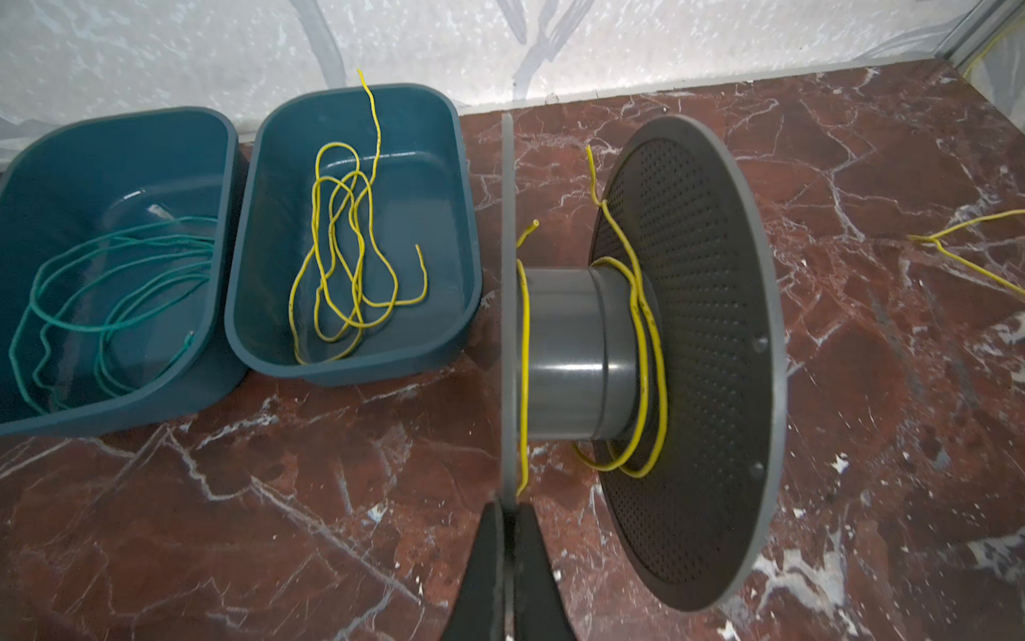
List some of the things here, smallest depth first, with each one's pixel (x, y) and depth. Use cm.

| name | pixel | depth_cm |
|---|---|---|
| green wire | [177, 246] | 32.2 |
| yellow wire | [351, 189] | 33.3 |
| blue plastic bin | [422, 192] | 34.7 |

